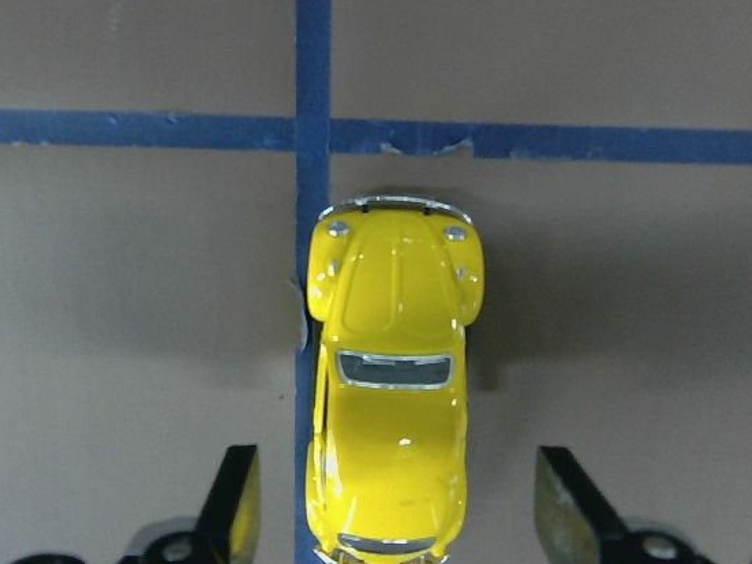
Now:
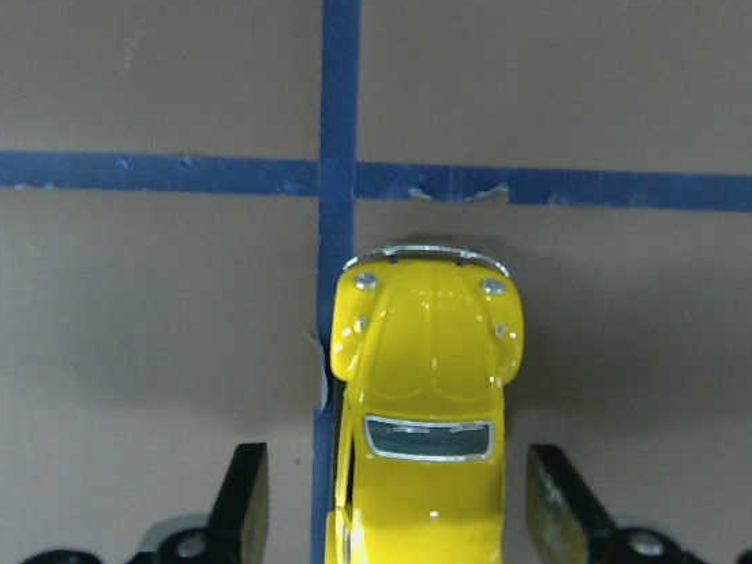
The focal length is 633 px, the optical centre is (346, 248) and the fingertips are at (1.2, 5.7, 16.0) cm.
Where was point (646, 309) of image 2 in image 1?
[602, 255]
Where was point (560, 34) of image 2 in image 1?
out of view
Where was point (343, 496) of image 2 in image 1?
[320, 423]
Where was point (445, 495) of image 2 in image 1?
[409, 418]
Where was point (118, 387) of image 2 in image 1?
[114, 332]
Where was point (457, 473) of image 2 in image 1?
[420, 399]
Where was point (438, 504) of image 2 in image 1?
[403, 427]
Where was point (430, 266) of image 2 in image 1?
[398, 215]
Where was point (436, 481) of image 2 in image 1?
[400, 406]
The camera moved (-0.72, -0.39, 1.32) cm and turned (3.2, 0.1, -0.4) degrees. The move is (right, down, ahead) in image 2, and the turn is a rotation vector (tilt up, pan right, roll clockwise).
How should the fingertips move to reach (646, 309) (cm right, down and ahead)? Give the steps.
Match in image 1: (602, 255)
Lens distortion: small
With the camera's turn undone = (602, 255) rotated by (-3.2, -0.1, 0.4) degrees = (601, 292)
Shift in x = 601 - 646 = -45 px
Pixels from centre = 601 - 346 = 255 px
Depth = (focal length × move right - pixels from centre × move ahead) / shift = (633 × (-0.72) - 255 × 1.32) / (-45) = (-455.76 - 336.6) / (-45) = -792.36 / (-45) = 17.6 cm
Right of the camera = (x - centre x) × depth / focal length = (646 - 346) × 17.6 / 633 = 8.3 cm
Down from the camera = (y - centre y) × depth / focal length = (309 - 248) × 17.6 / 633 = 1.7 cm
From the fingertips = (right, down, depth) - fingertips = (8.3, 1.7, 17.6) - (1.2, 5.7, 16.0) = (7.1, -4.0, 1.6) cm
Between the fingers? no
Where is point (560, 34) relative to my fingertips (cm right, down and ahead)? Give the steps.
Match in image 1: out of view, so can't triangulate
Depth ≈ 16.7 cm
Right of the camera = (x - centre x) × depth / focal length = (560 - 346) × 16.7 / 633 = 5.6 cm
Down from the camera = (y - centre y) × depth / focal length = (34 - 248) × 16.7 / 633 = -5.6 cm
From the fingertips = (right, down, depth) - fingertips = (5.6, -5.6, 16.7) - (1.2, 5.7, 16.0) = (4.4, -11.3, 0.7) cm
Between the fingers? no
